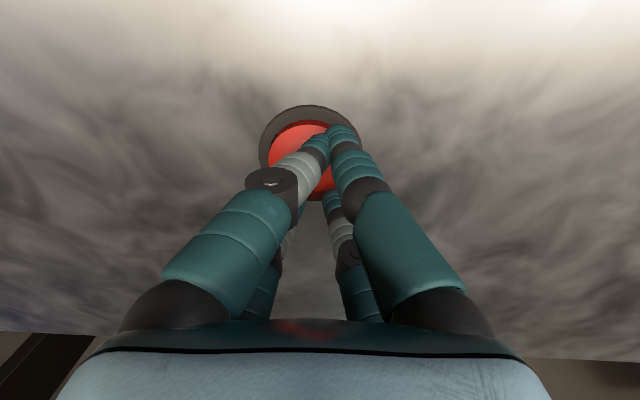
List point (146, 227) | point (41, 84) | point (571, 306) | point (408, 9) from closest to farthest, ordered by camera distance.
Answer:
point (408, 9) → point (41, 84) → point (146, 227) → point (571, 306)

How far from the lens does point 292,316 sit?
288 millimetres

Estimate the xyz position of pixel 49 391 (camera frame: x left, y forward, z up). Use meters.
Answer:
(1.856, 1.545, -1.314)

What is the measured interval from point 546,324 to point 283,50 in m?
0.414

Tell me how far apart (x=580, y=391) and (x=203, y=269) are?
3.737 m

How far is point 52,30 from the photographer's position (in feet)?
0.361

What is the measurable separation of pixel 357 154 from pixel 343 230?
3.9cm

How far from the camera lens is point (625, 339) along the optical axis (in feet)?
0.985

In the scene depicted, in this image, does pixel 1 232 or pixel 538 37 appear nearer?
pixel 538 37

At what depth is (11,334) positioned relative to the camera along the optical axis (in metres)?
2.332

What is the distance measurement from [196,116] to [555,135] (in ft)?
0.703

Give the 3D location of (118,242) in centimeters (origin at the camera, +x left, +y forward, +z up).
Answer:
(18.6, 20.8, -3.9)

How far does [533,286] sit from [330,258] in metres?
0.213

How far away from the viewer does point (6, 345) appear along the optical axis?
2255 mm

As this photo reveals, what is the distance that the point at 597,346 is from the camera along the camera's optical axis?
12.46 inches

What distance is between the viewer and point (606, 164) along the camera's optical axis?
14.5cm

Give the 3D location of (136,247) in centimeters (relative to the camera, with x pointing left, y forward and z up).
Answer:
(17.2, 21.2, -4.5)

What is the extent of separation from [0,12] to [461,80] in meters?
0.227

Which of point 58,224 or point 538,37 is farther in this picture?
point 58,224

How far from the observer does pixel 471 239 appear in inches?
7.54

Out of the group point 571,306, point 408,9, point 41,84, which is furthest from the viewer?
point 571,306

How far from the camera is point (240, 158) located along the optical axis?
15.0cm
